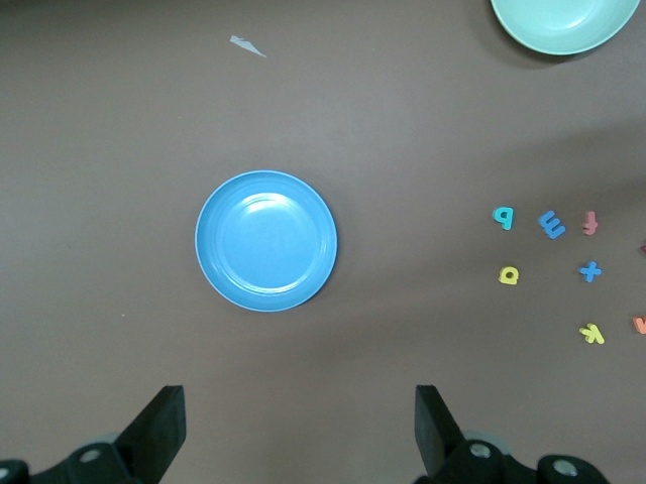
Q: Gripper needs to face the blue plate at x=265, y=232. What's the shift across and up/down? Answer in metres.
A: Getting the TCP in line with the blue plate at x=265, y=232 takes 0.077 metres left and 0.047 metres up.
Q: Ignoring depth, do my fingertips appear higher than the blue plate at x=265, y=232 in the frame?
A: No.
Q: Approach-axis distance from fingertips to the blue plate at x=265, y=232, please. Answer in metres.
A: Only counting the approach direction, the blue plate at x=265, y=232 is forward of the fingertip plane by 0.403 metres.
